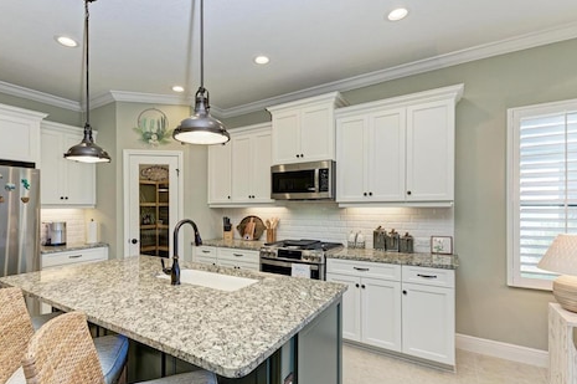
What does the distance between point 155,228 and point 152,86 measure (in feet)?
5.96

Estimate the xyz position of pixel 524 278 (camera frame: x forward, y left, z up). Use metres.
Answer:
(3.00, -2.09, -0.79)

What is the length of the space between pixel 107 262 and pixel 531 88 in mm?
4011

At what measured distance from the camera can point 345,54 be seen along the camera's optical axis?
3.19 meters

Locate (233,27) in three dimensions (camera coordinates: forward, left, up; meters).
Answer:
(2.65, 0.48, 1.36)

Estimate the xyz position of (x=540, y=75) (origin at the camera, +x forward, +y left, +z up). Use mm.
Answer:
(3039, -2191, 1017)

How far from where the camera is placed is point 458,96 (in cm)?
318

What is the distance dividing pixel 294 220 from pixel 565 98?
2852mm

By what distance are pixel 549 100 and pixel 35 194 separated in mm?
5050

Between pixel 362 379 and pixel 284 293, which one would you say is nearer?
pixel 284 293

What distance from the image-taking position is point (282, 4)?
2.39m

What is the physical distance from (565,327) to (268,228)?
298 cm

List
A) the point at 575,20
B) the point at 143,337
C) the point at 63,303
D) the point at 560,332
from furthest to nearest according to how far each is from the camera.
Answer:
the point at 575,20
the point at 560,332
the point at 63,303
the point at 143,337

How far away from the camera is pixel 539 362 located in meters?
2.92

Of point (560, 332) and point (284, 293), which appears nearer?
point (284, 293)

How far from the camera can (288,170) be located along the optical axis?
3.76 meters

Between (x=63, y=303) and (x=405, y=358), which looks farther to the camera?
(x=405, y=358)

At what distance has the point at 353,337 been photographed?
123 inches

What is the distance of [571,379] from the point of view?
2.25m

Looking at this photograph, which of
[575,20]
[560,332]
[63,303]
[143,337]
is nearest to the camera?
[143,337]

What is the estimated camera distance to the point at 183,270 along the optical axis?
7.60ft

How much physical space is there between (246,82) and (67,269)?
8.98ft

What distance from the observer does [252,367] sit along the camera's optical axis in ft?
3.12
